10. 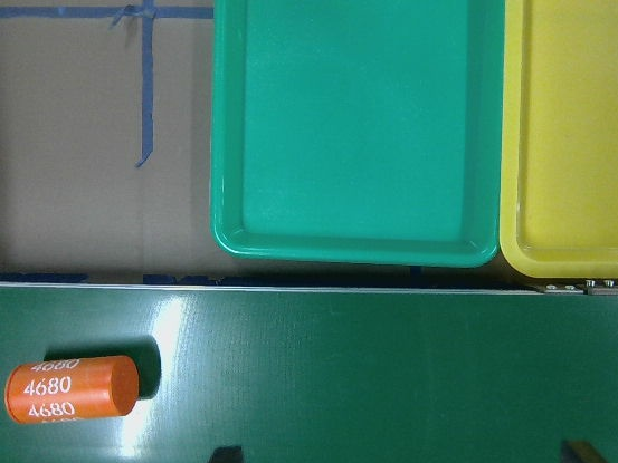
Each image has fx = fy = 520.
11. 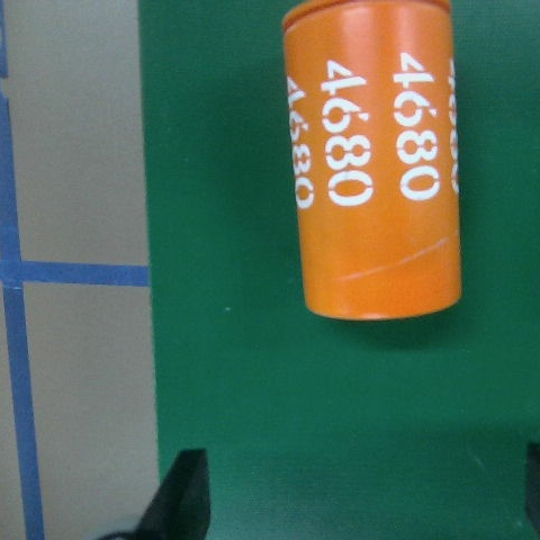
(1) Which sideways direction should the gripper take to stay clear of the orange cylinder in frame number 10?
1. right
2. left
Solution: 1
